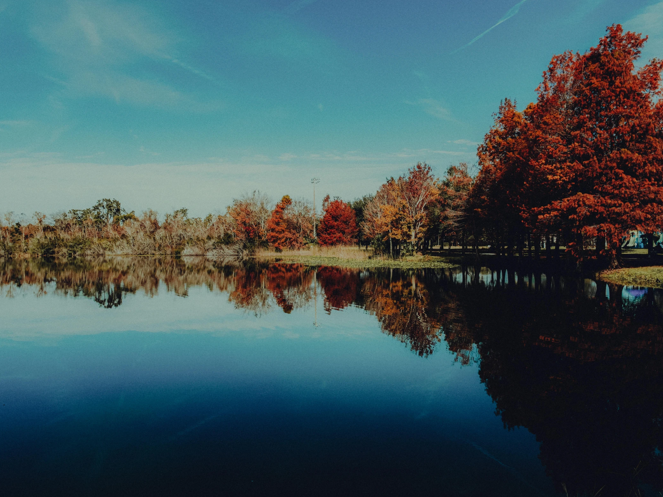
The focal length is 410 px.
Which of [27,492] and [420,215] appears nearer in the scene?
[27,492]

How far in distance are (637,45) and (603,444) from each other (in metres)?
25.4

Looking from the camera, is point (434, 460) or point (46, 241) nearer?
point (434, 460)

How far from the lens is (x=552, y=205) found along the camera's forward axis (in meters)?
23.5

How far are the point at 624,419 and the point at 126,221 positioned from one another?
7054 centimetres

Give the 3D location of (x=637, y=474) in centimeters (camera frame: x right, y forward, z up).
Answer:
(365, 488, -271)

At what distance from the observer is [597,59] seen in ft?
76.2

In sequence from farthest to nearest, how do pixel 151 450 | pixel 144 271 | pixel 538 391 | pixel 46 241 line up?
pixel 46 241 → pixel 144 271 → pixel 538 391 → pixel 151 450

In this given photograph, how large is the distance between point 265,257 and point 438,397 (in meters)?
45.9

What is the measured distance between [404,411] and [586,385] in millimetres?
3523

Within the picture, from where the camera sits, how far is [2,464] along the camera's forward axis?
16.3ft

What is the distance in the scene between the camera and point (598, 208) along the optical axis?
21420 mm

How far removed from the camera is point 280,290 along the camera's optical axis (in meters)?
20.8

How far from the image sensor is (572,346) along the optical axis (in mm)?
9779

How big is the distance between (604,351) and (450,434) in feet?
18.8

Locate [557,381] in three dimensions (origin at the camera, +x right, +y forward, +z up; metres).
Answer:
(4.21, 7.59, -2.47)

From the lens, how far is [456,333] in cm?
1131

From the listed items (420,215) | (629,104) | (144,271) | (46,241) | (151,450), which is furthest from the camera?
(46,241)

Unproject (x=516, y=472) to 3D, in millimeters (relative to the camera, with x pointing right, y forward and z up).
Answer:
(2232, 4924, -2702)

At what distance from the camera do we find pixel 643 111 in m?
21.5

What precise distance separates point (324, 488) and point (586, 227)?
22356mm

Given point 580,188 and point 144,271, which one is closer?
point 580,188

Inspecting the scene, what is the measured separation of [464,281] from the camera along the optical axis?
23712 millimetres
